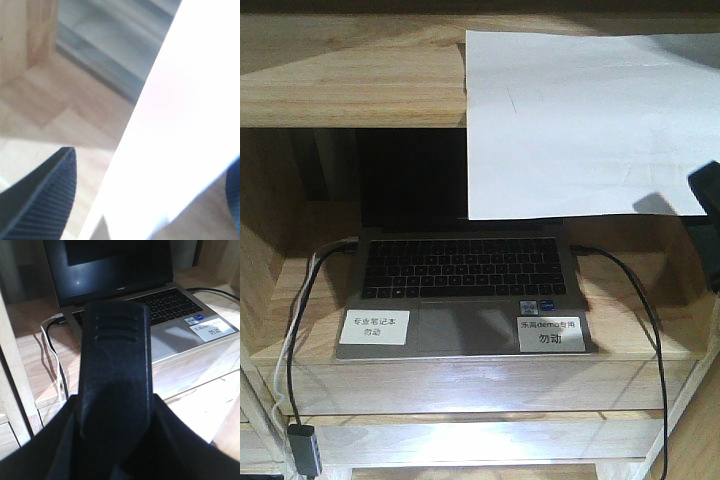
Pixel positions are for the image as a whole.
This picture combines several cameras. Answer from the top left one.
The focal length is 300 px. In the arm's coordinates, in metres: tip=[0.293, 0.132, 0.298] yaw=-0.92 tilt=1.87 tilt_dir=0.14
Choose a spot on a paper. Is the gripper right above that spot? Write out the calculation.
Paper: at (231, 80)
Going straight down, the gripper lands at: (161, 174)
Gap right in the image ≈ 0.031 m
Gap up in the image ≈ -0.046 m (as if seen from straight overhead; perspective puts the point's pixel above the landing spot)
Image right, in the arm's axes = (cos(yaw), sin(yaw)) = (cos(-0.92), sin(-0.92)) = (0.606, -0.796)
Image up, in the arm's axes = (-sin(yaw), cos(yaw)) = (0.796, 0.606)
Move = gap right × image right + gap up × image up = 0.031 × (0.606, -0.796) + (-0.046) × (0.796, 0.606) = (-0.018, -0.053) m
New position = tip + move = (0.293, 0.132) + (-0.018, -0.053) = (0.275, 0.079) m
Distance to move = √((-0.018)² + (-0.053)²) = 0.056 m
Lined up (within 0.02 m)? 0.056 ≥ 0.02, so no
